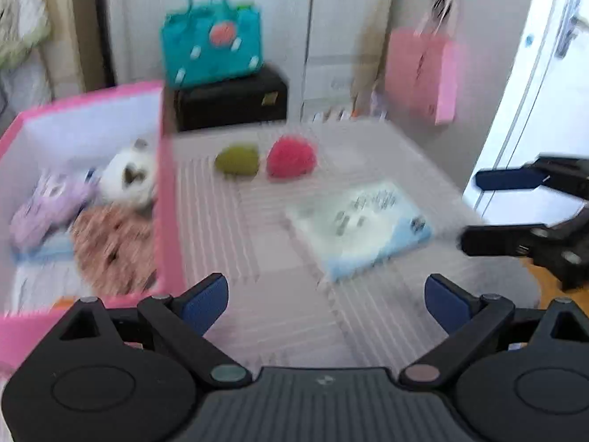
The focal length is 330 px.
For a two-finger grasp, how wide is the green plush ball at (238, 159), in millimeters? about 53 millimeters
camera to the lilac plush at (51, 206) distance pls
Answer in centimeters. about 24.1 centimeters
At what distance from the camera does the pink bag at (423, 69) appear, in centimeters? about 96.9 centimeters
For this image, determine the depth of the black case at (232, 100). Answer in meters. about 0.923 meters
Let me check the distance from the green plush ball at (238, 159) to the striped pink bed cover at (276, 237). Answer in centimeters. about 10.9 centimeters
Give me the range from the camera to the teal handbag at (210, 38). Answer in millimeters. about 796 millimeters
